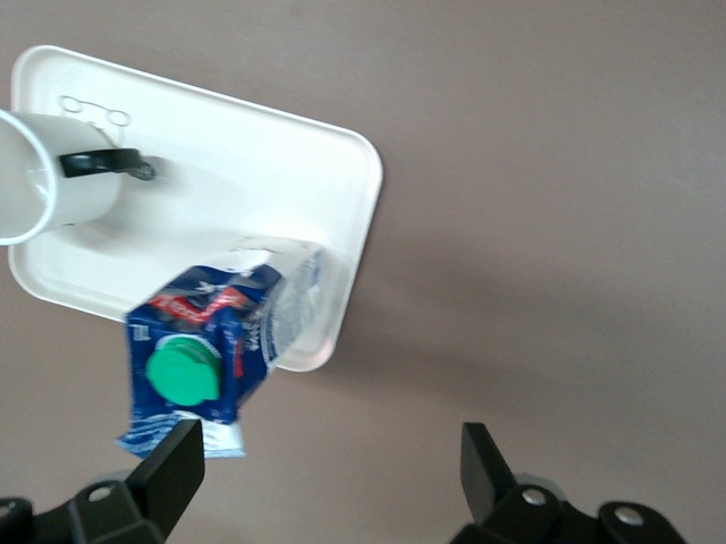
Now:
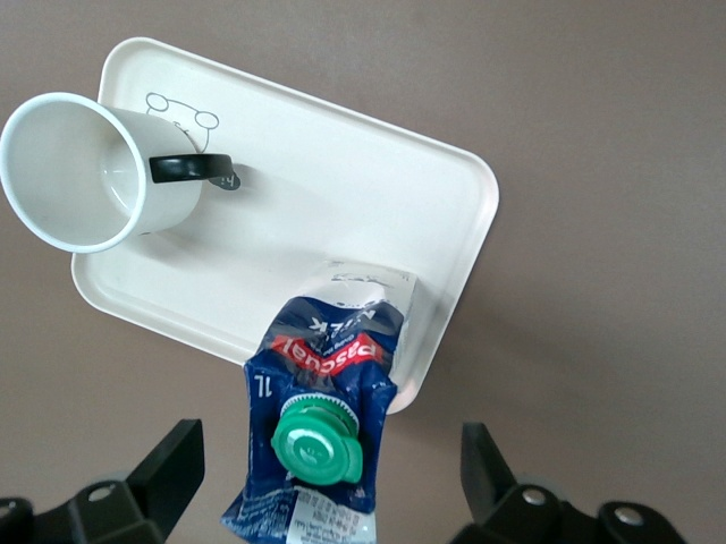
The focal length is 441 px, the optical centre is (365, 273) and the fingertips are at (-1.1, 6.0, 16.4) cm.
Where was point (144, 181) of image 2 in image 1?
[54, 177]
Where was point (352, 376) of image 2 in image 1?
[213, 320]
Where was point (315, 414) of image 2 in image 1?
[176, 348]
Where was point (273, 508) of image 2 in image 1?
[157, 428]
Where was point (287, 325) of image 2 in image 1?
[175, 288]
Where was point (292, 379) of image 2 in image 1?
[163, 325]
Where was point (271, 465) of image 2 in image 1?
[152, 395]
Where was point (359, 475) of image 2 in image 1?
[216, 393]
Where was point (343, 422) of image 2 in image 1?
[200, 353]
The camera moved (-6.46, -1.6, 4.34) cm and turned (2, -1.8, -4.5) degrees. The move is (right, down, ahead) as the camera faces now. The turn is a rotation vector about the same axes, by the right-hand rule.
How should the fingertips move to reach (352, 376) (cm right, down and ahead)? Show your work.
Same point in image 1: (213, 320)
Lens distortion: small
Corrected for the turn = (213, 320) rotated by (-2, 1.8, 4.5) degrees = (224, 324)
Disparity in x = 224 - 352 = -128 px
Pixels from centre = 224 - 365 = -141 px
Depth = (focal length * move right - pixels from centre * move ahead) / disparity = (441 * (-6.46) - (-141) * 4.34) / (-128) = (-2848.86 - (-611.94)) / (-128) = -2236.92 / (-128) = 17.5 cm
Right of the camera = (x - centre x) * depth / focal length = (352 - 365) * 17.5 / 441 = -0.5 cm
Down from the camera = (y - centre y) * depth / focal length = (376 - 273) * 17.5 / 441 = 4.1 cm
Offset = (right, down, depth) - fingertips = (-0.5, 4.1, 17.5) - (-1.1, 6.0, 16.4) = (0.6, -1.9, 1.1) cm
Is that point where the fingertips would close? maybe
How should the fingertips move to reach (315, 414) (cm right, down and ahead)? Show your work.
Same point in image 1: (176, 348)
Lens distortion: small
Corrected for the turn = (176, 348) rotated by (-2, 1.8, 4.5) degrees = (185, 348)
Disparity in x = 185 - 315 = -130 px
Pixels from centre = 185 - 365 = -180 px
Depth = (focal length * move right - pixels from centre * move ahead) / disparity = (441 * (-6.46) - (-180) * 4.34) / (-130) = (-2848.86 - (-781.2)) / (-130) = -2067.66 / (-130) = 15.9 cm
Right of the camera = (x - centre x) * depth / focal length = (315 - 365) * 15.9 / 441 = -1.8 cm
Down from the camera = (y - centre y) * depth / focal length = (414 - 273) * 15.9 / 441 = 5.1 cm
Offset = (right, down, depth) - fingertips = (-1.8, 5.1, 15.9) - (-1.1, 6.0, 16.4) = (-0.7, -0.9, -0.5) cm
Is that point where the fingertips would close? yes
